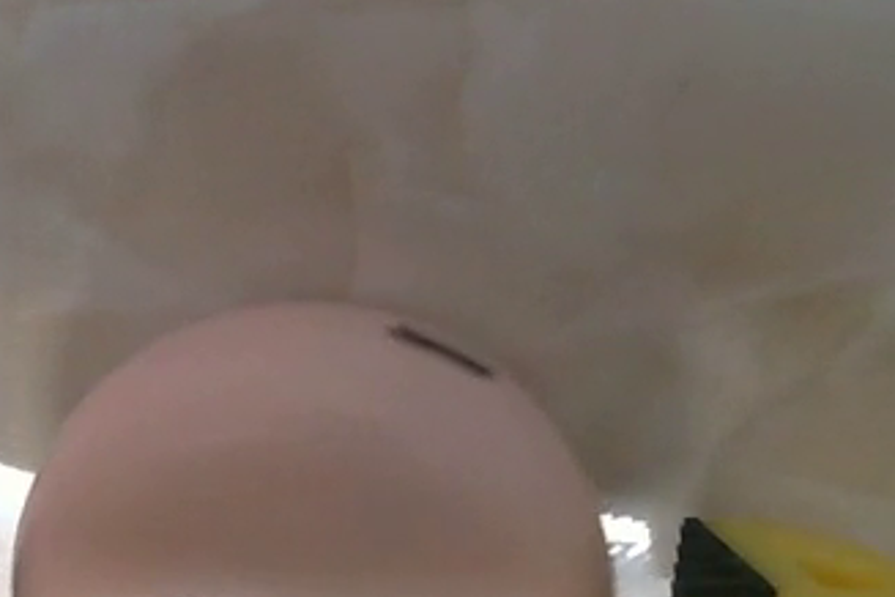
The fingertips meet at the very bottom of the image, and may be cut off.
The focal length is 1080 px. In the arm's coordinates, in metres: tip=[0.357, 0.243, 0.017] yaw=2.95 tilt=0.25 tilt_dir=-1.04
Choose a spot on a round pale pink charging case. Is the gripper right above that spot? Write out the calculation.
Round pale pink charging case: pixel (313, 581)
Spot straight below the gripper: (317, 574)
Gap right in the picture ≈ 0.002 m
Gap up in the picture ≈ 0.007 m
Picture right, in the arm's axes = (cos(yaw), sin(yaw)) = (cos(2.95), sin(2.95)) = (-0.982, 0.190)
Picture up, in the arm's axes = (-sin(yaw), cos(yaw)) = (-0.190, -0.982)
Move = gap right · picture right + gap up · picture up = 0.002 · (-0.982, 0.190) + 0.007 · (-0.190, -0.982) = (-0.003, -0.006) m
Target = tip + move = (0.357, 0.243) + (-0.003, -0.006) = (0.354, 0.237) m
Distance to move = √((-0.003)² + (-0.006)²) = 0.007 m
Lined up (within 0.02 m)? 0.007 < 0.02, so yes
